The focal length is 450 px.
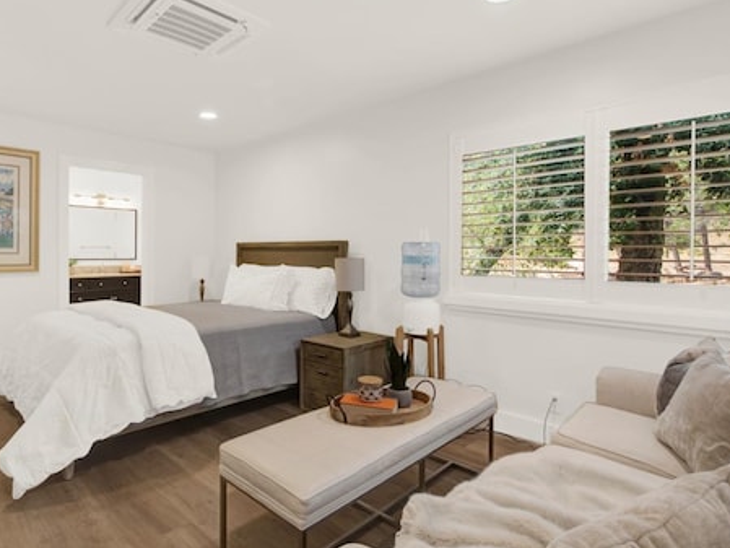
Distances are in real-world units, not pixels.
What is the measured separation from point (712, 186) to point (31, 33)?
3762 mm

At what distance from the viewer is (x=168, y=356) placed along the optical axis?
2.66 meters

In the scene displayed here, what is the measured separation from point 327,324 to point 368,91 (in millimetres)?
1954

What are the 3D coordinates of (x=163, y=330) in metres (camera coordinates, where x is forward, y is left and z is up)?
(2.74, 1.28, -0.36)

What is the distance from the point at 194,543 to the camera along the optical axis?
6.33 feet

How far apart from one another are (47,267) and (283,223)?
233 cm

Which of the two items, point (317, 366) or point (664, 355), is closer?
point (664, 355)

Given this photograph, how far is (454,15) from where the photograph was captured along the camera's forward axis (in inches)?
93.2

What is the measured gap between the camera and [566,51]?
9.41 ft

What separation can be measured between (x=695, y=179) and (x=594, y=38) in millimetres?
989

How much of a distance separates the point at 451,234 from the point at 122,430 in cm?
250

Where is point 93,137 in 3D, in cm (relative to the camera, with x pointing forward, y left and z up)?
(425, 280, 140)

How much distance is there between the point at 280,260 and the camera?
452 centimetres

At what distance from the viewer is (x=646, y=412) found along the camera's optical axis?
225 cm

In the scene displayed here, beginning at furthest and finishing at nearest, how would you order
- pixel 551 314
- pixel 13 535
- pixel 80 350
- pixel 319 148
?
pixel 319 148 → pixel 551 314 → pixel 80 350 → pixel 13 535

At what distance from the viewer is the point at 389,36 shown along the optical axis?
101 inches

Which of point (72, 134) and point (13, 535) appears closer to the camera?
point (13, 535)

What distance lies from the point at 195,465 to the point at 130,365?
0.70 metres

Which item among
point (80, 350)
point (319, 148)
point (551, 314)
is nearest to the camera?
point (80, 350)

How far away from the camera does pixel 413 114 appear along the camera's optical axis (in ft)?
11.6

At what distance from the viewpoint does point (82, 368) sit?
91.0 inches

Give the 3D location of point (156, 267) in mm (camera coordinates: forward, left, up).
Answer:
(4852, 2372, 76)
